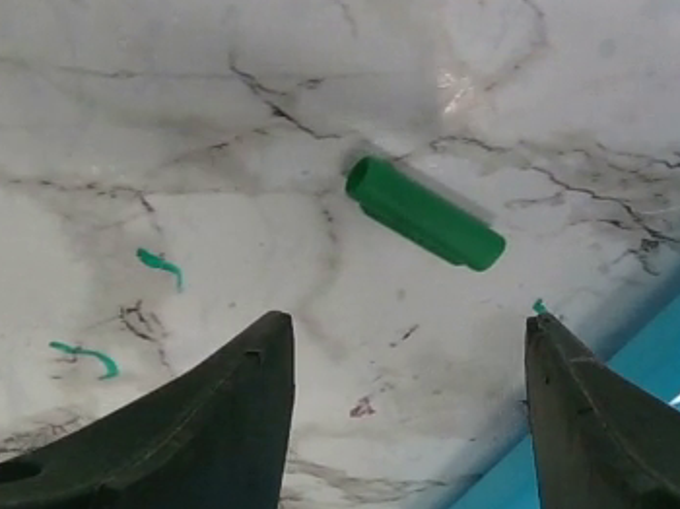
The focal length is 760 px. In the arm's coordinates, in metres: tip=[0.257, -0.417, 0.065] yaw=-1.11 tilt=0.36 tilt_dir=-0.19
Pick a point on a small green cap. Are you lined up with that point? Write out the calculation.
Small green cap: at (424, 212)
Going straight down, the gripper lands at: (378, 217)
Offset right in the image ≈ 0.012 m
Offset up in the image ≈ 0.000 m
Image right, in the arm's axes = (cos(yaw), sin(yaw)) = (cos(-1.11), sin(-1.11)) = (0.445, -0.896)
Image up, in the arm's axes = (-sin(yaw), cos(yaw)) = (0.896, 0.445)
Move = offset right × image right + offset up × image up = 0.012 × (0.445, -0.896) + 0.000 × (0.896, 0.445) = (0.005, -0.011) m
Goal = tip + move = (0.257, -0.417) + (0.005, -0.011) = (0.262, -0.428) m
Distance to move = √(0.005² + (-0.011)²) = 0.012 m
Lined up (within 0.02 m)? 0.012 < 0.02, so yes
